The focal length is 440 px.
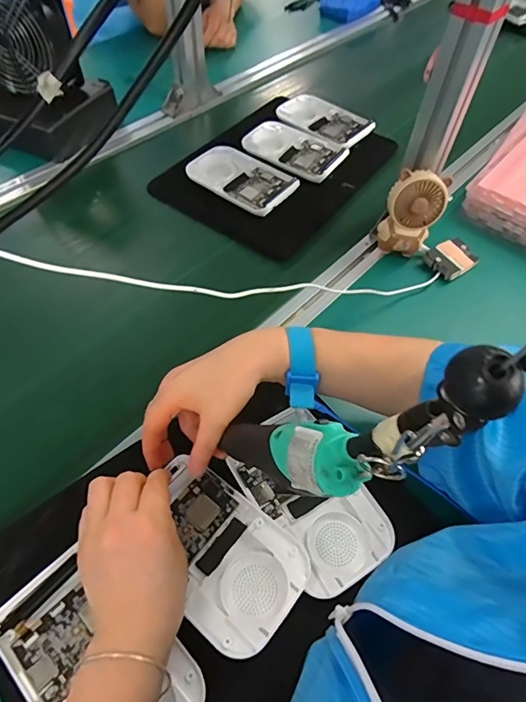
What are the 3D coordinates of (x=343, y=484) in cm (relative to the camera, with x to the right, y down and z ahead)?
(4.4, 7.3, 23.9)

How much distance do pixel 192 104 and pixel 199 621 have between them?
781 mm

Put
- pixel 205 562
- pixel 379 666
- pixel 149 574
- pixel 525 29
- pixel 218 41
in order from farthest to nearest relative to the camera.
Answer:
pixel 525 29 > pixel 218 41 > pixel 205 562 > pixel 149 574 > pixel 379 666

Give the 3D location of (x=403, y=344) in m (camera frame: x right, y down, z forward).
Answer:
(0.119, -0.006, 0.373)

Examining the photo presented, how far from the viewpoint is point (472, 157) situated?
85.0cm

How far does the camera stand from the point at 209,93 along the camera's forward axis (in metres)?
0.78

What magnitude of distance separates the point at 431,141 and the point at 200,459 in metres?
0.45

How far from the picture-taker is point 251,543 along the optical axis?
1.195 feet

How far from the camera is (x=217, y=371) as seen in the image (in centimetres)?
36.1

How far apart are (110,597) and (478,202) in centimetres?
63.9

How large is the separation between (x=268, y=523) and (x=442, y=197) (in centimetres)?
43.1

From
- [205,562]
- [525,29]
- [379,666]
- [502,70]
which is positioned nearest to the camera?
[379,666]

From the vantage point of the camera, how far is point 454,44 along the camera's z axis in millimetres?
447

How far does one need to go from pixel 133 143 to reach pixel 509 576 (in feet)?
2.52

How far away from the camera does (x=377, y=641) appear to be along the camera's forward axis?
0.873 ft

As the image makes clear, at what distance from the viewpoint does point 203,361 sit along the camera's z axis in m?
0.36

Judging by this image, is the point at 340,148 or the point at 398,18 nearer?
the point at 340,148

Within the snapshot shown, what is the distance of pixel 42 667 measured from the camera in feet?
1.05

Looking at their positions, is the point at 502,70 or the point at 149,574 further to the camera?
the point at 502,70

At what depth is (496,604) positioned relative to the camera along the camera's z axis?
0.799ft

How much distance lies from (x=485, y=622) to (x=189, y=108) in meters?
0.82

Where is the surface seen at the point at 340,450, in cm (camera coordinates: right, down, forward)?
(4.3, 5.5, 24.1)

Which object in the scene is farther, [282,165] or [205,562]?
[282,165]
